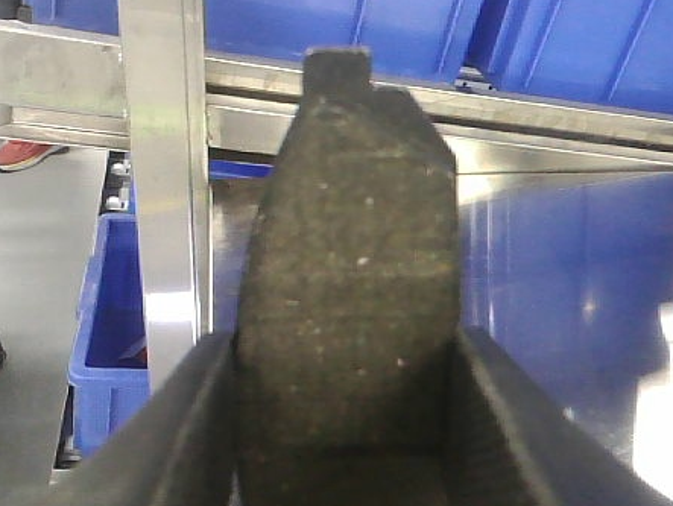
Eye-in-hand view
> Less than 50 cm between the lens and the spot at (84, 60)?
No
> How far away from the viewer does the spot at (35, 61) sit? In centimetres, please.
62.5
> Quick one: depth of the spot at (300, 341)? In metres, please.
0.108
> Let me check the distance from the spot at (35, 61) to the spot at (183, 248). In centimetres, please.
20.4
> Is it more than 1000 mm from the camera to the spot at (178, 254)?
No
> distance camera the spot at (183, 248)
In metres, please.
0.693
